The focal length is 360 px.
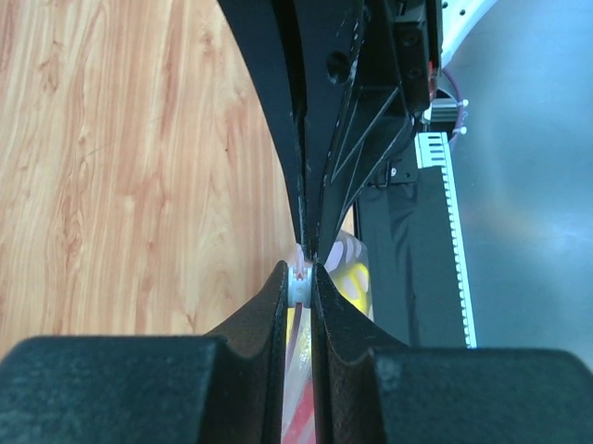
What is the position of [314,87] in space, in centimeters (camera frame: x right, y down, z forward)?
(0.4, -4.5, 11.8)

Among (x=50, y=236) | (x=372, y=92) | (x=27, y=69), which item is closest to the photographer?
(x=372, y=92)

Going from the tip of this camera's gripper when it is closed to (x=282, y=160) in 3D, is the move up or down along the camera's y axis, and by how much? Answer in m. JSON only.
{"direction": "up", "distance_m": 0.045}

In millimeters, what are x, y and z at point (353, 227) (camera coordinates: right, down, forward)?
(66, 3, 469)

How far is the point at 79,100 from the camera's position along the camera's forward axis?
1.672 ft

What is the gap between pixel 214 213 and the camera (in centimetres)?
47.2

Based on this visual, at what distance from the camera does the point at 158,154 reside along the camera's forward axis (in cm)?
49.0

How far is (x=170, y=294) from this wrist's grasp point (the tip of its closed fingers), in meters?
0.346

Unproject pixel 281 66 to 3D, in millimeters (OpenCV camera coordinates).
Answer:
(-7, -52, 118)

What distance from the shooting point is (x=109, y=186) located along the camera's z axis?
480mm

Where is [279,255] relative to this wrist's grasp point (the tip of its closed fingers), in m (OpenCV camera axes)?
(-0.028, 0.019, 0.310)

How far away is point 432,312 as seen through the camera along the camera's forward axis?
1.441ft

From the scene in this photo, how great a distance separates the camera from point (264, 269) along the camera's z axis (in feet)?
1.492

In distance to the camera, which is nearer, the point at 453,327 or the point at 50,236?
the point at 453,327

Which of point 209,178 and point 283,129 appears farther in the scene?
point 209,178

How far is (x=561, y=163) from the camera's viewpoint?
19.14 inches

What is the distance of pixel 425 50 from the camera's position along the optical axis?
0.134m

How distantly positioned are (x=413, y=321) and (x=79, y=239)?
1.428ft

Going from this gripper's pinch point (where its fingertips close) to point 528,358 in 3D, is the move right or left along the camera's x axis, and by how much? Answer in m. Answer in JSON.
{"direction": "right", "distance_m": 0.022}

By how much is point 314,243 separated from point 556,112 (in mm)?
529

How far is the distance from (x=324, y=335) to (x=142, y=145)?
48.7 cm

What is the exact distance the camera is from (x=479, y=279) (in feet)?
1.475

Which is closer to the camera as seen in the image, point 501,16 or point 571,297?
point 571,297

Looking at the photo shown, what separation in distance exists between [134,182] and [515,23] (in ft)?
1.973

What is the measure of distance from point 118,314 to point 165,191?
0.165 m

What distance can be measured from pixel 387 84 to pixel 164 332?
401mm

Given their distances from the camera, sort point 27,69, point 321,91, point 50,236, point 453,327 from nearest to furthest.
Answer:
point 321,91 → point 453,327 → point 50,236 → point 27,69
